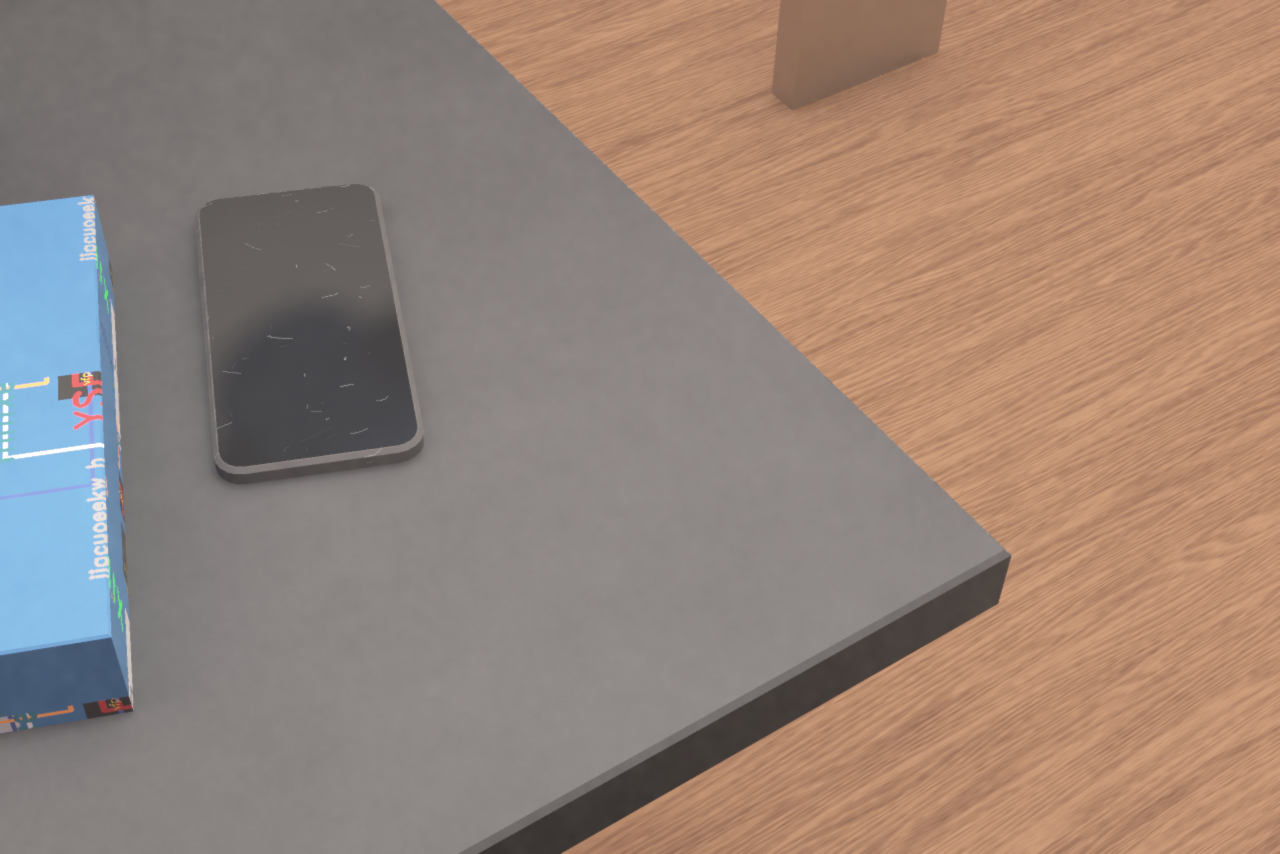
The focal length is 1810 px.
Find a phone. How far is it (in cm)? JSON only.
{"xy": [304, 335], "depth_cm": 64.6}
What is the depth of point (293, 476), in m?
0.607
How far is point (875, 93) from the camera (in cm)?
207.1
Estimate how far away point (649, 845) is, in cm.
138.7
